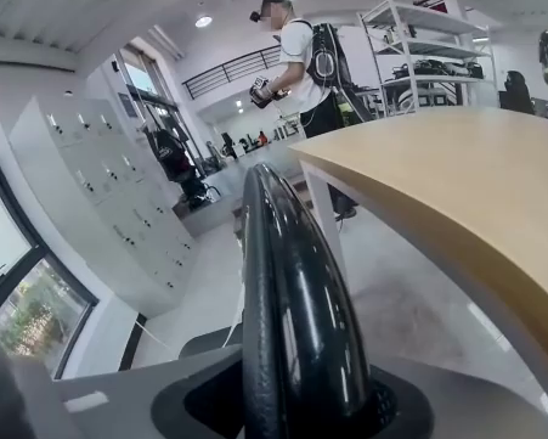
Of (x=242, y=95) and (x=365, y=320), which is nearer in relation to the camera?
(x=365, y=320)

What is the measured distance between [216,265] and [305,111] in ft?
4.73

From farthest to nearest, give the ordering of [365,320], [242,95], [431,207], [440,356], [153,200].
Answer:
[242,95] > [153,200] > [365,320] > [440,356] > [431,207]

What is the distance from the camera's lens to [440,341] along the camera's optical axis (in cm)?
47.4

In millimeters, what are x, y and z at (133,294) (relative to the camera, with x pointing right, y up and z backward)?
(-1125, -542, -1196)

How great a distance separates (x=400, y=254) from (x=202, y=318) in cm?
138.6

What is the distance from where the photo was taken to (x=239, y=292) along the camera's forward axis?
1.25 metres

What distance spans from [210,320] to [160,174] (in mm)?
2420

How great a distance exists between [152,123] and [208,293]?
2226 mm

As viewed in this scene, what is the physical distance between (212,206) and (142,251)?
125.3cm

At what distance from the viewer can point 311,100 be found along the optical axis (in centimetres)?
106.8

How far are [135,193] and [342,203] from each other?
5.612 feet

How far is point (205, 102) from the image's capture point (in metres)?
6.41

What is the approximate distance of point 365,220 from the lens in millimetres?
1363

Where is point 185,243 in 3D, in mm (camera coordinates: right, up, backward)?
(-929, -232, -1841)

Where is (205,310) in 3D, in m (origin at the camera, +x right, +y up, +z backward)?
(-0.507, -0.643, -1.201)

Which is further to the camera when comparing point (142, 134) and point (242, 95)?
point (242, 95)

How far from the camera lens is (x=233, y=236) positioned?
2041mm

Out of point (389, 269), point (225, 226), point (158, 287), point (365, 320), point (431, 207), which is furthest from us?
point (225, 226)

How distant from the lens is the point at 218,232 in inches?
90.19

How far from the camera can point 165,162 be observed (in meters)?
2.16

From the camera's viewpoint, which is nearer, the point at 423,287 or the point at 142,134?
the point at 423,287

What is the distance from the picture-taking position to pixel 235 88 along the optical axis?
21.117ft
